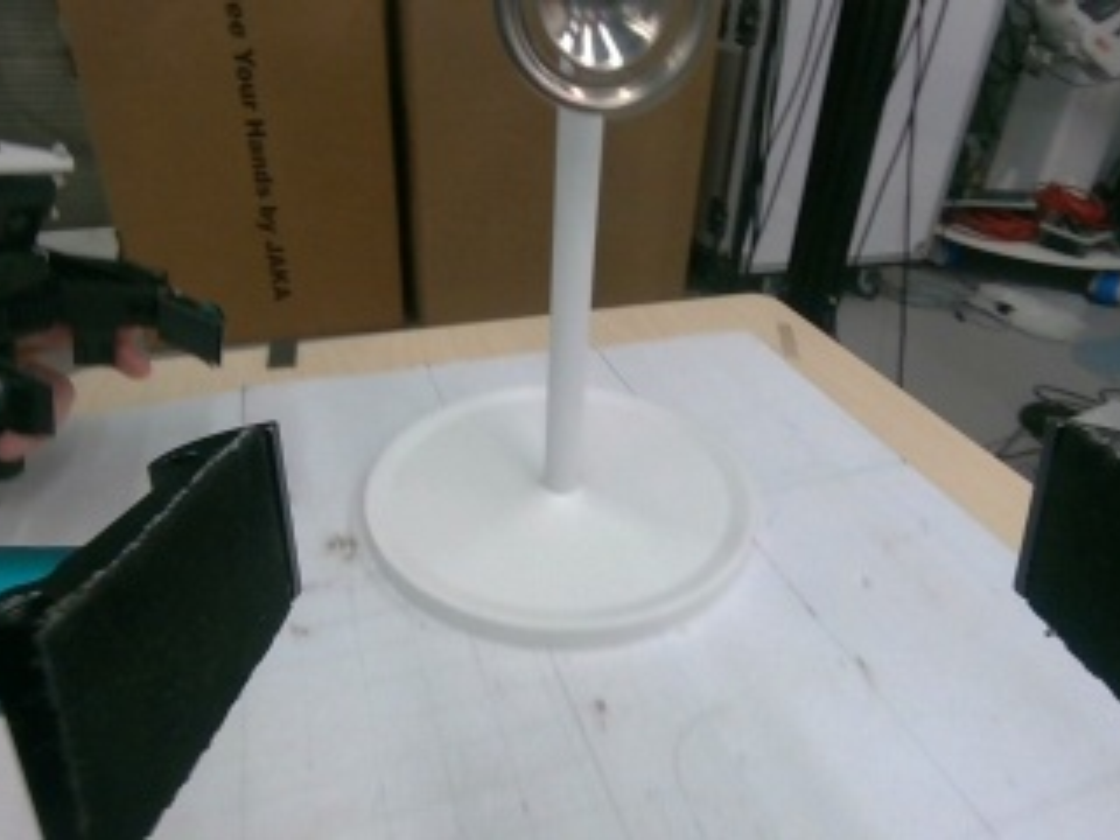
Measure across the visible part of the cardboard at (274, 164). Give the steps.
Physical size: about 61.5 cm
Edge pixels: (102, 175), (389, 157)
Size in pixels = sqrt((389 - 102)^2 + (175 - 157)^2) = 288 px
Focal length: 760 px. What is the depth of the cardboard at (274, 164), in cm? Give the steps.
Distance from the camera = focal length * physical size / size in pixels = 760 * 61.5 / 288 = 162.3 cm
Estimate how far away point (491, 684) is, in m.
0.316
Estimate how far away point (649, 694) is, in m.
0.314
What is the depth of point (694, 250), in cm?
237.5
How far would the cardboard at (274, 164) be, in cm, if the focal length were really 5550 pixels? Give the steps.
Distance from the camera = focal length * physical size / size in pixels = 5550 * 61.5 / 288 = 1185.2 cm
